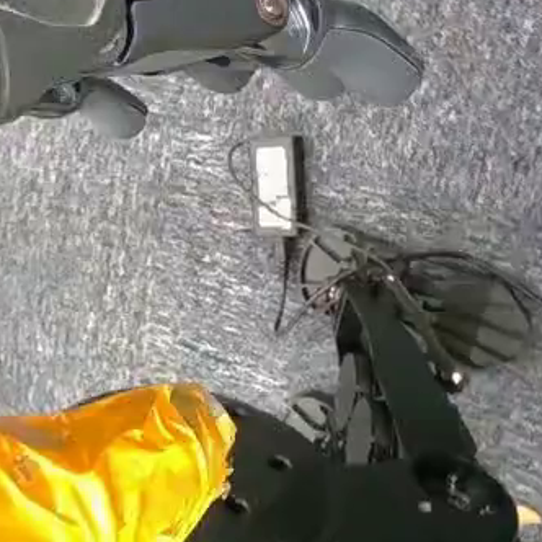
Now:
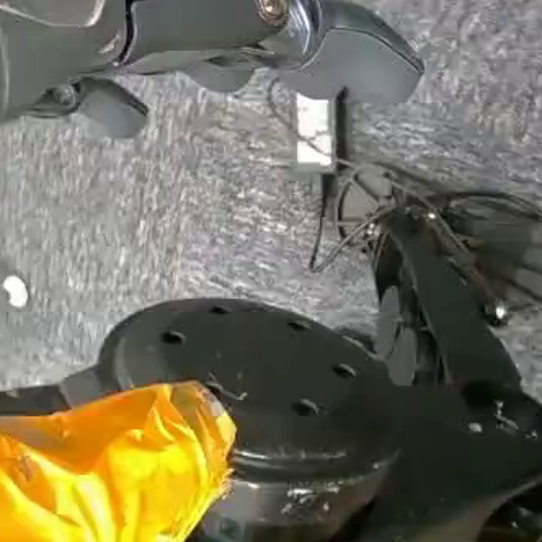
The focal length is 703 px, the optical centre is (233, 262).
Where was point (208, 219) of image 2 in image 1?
[174, 283]
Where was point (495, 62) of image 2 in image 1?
[446, 127]
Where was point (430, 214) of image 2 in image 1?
[389, 276]
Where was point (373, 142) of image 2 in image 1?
[332, 205]
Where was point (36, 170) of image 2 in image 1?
[4, 236]
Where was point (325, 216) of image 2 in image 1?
[289, 278]
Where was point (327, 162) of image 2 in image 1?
[288, 226]
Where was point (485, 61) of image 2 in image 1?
[436, 126]
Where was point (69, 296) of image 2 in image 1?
[38, 362]
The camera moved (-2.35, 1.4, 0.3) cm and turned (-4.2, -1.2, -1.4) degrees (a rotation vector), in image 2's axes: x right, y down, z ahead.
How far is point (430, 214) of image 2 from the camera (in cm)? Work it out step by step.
Match in image 1: (389, 276)
Lens distortion: small
Without the rotation = (389, 276) rotated by (4.2, 1.2, 1.4) degrees = (405, 228)
Disparity in x = 405 - 430 = -25 px
Pixels from centre = 405 - 233 = 172 px
Depth = (focal length * move right - pixels from centre * move ahead) / disparity = (703 * (-2.35) - 172 * 0.3) / (-25) = (-1652.05 - 51.6) / (-25) = -1703.65 / (-25) = 68.1 cm
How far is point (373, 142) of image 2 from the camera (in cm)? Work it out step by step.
Match in image 1: (332, 205)
Lens distortion: small
Without the rotation = (332, 205) rotated by (4.2, 1.2, 1.4) degrees = (350, 155)
Disparity in x = 350 - 373 = -23 px
Pixels from centre = 350 - 233 = 117 px
Depth = (focal length * move right - pixels from centre * move ahead) / disparity = (703 * (-2.35) - 117 * 0.3) / (-23) = (-1652.05 - 35.1) / (-23) = -1687.15 / (-23) = 73.4 cm
